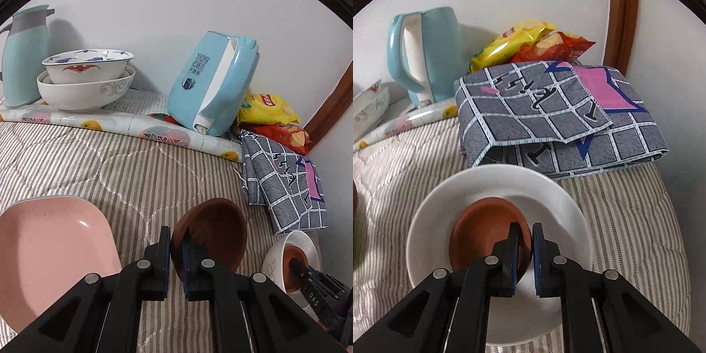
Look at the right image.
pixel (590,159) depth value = 18.6cm
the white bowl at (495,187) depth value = 12.4cm
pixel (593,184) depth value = 17.9cm
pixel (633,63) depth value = 29.3cm
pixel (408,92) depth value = 24.2cm
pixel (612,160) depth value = 18.1cm
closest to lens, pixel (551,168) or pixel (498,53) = pixel (551,168)
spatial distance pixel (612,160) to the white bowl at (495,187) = 14.0cm
